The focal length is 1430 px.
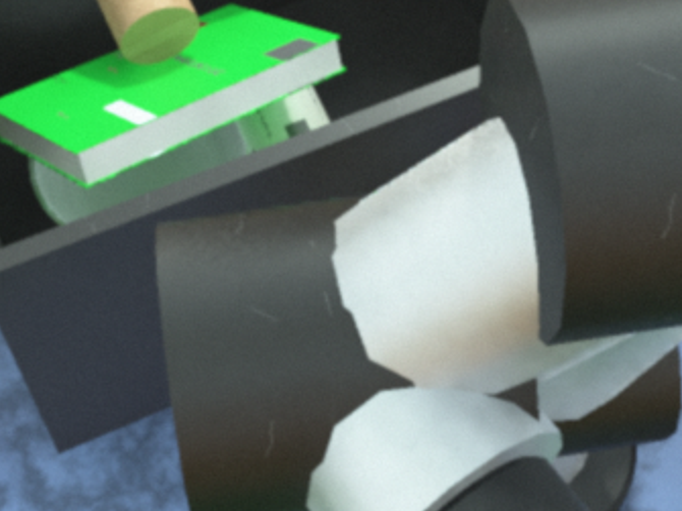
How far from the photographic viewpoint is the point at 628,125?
1.220ft

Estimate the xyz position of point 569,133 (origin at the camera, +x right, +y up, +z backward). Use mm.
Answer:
(59, 32, -371)

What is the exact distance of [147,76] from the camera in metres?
0.81

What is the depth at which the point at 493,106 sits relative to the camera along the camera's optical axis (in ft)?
1.46

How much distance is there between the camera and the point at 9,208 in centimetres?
93.0

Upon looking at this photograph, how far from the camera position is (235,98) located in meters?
0.78

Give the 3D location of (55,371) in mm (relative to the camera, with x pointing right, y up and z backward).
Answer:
(-151, -61, -767)

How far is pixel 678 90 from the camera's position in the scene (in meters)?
0.37

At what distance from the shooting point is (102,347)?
767mm

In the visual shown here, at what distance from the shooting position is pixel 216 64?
0.81 meters
